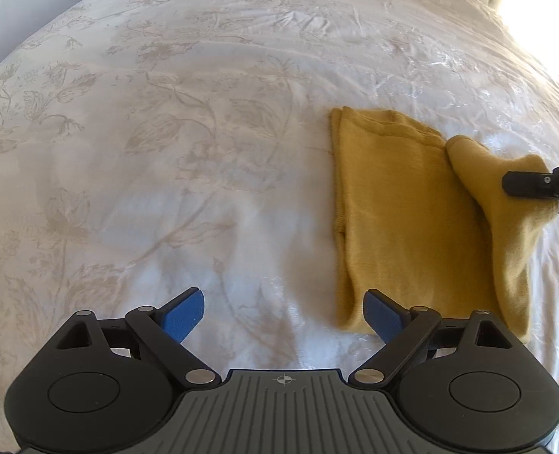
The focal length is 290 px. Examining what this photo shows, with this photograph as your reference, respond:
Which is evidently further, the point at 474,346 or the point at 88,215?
the point at 88,215

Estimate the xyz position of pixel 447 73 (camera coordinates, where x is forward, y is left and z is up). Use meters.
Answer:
(0.406, -0.311, 0.287)

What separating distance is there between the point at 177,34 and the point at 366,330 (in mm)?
462

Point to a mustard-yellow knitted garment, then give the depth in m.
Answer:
[402,217], 0.244 m

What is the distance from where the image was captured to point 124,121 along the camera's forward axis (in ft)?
0.825

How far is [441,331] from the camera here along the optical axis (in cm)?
7.9

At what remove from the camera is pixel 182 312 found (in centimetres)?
11.0

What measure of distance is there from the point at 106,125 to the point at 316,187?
0.230m

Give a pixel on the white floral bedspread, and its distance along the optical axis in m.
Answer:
[172,163], 0.236 m

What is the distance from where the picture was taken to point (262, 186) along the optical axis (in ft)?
0.794

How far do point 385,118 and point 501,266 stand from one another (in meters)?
0.210

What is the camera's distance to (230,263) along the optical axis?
209mm

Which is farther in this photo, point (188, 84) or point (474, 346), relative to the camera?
point (188, 84)

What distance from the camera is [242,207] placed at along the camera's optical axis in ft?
0.757

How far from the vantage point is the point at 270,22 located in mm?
386

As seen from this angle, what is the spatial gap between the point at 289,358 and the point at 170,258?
11.3 cm

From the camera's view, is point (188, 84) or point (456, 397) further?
point (188, 84)

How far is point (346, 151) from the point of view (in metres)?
0.269

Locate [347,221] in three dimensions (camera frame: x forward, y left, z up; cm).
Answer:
(23.3, -5.7, 0.5)
